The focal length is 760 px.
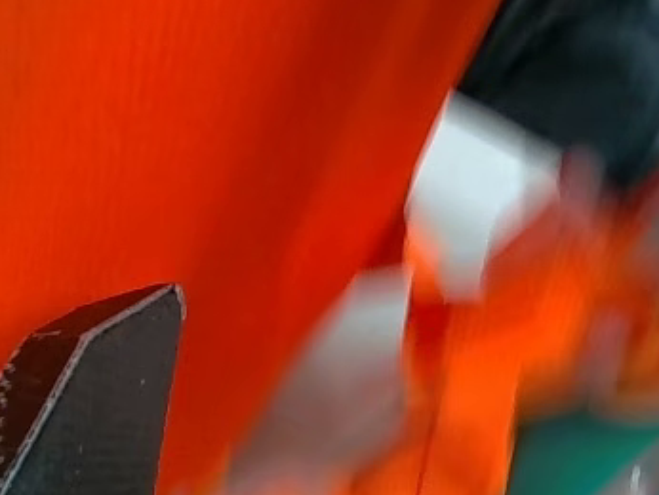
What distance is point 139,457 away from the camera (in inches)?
3.32

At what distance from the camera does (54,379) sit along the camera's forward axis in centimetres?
6.9

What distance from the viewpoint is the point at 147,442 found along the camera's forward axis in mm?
87

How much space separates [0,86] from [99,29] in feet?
0.039

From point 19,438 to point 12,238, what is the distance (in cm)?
3.3

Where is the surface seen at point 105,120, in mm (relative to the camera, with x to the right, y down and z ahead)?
(-26, -15, 88)

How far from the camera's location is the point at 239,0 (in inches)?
3.49

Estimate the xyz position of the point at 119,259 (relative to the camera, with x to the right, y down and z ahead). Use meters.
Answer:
(-0.028, 0.002, 0.101)

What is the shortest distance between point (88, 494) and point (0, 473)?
12 mm

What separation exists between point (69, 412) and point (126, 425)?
0.042ft

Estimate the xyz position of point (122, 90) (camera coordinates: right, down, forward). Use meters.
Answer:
(-0.023, -0.018, 0.087)

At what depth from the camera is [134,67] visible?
8.6 centimetres

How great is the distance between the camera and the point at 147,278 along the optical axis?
4.19 inches

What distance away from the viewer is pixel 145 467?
0.087 meters

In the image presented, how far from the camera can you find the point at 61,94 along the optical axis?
0.084 m

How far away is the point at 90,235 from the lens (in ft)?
0.313
